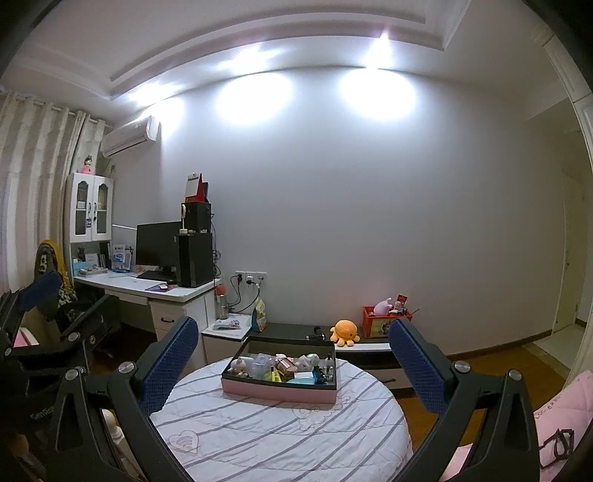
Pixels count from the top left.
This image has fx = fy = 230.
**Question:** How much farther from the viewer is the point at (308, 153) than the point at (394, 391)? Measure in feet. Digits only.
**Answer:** 1.1

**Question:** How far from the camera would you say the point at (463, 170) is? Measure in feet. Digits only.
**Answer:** 4.5

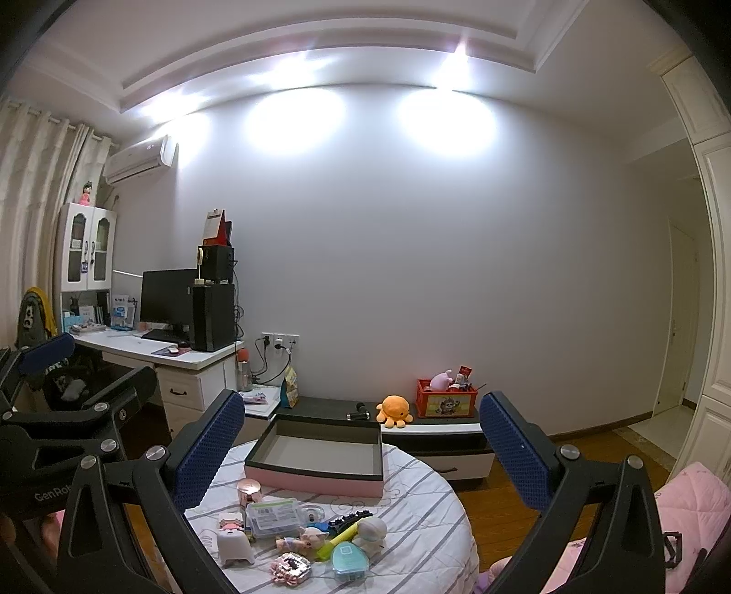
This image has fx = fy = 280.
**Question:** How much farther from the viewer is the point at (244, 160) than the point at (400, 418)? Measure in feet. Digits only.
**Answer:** 0.7

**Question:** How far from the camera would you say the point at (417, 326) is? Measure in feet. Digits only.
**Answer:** 5.3

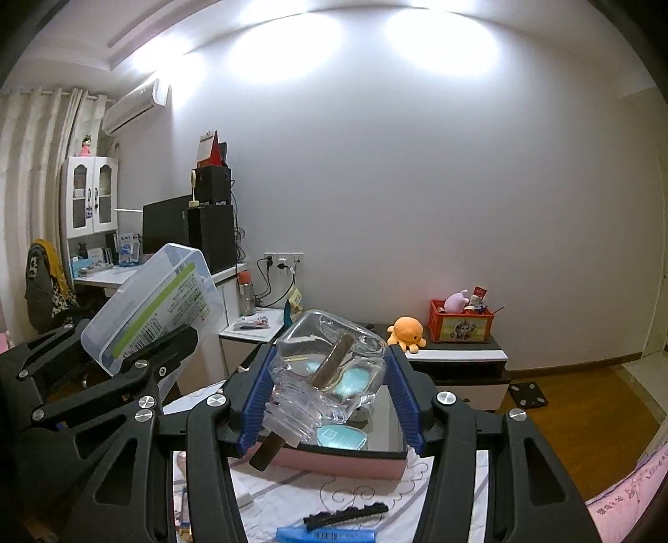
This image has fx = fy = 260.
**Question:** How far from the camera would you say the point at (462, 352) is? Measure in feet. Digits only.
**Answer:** 3.5

